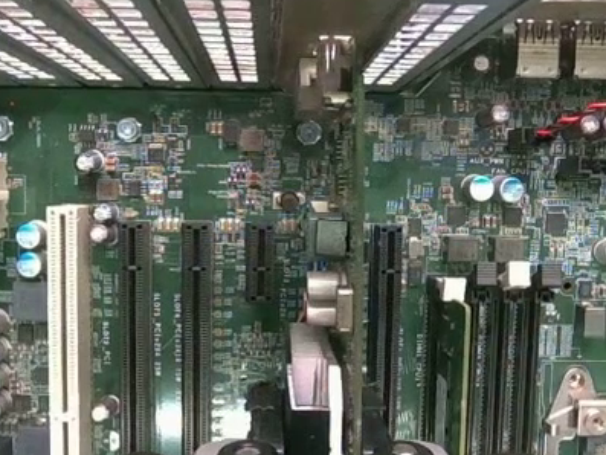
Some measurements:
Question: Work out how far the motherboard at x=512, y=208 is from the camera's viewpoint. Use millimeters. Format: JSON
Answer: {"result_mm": 202}

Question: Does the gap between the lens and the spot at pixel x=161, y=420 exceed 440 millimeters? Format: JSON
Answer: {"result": false}

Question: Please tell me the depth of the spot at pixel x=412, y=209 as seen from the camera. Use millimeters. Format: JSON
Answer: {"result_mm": 200}

